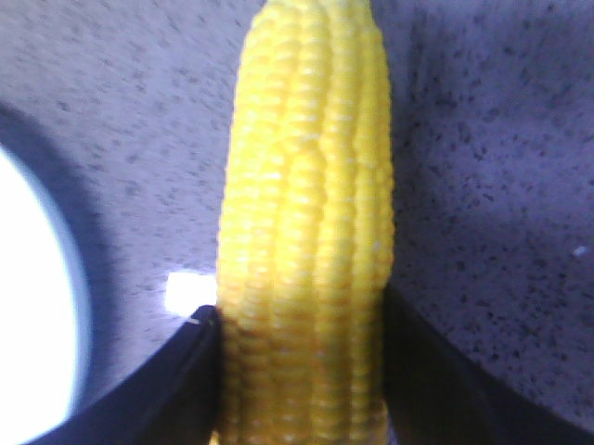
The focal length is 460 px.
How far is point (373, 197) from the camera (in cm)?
10.6
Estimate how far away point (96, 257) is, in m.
0.19
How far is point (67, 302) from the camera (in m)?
0.17
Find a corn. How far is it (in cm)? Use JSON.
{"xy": [303, 264], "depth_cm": 9.9}
